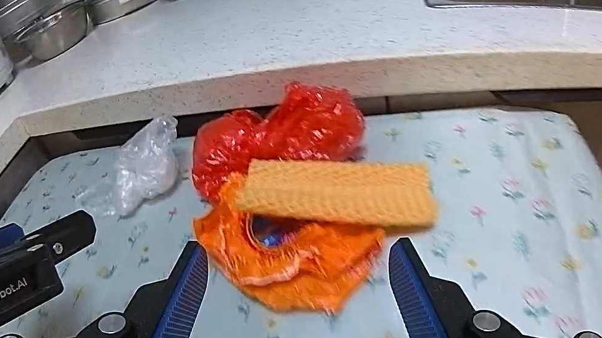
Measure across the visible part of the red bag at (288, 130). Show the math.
True size ~ 14.5 cm
Opposite edges: (193, 161), (357, 108)
Size in the image = sqrt((357 - 193)**2 + (161 - 108)**2) = 172 px
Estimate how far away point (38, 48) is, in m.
0.596
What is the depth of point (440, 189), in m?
0.277
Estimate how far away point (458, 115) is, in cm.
33.8
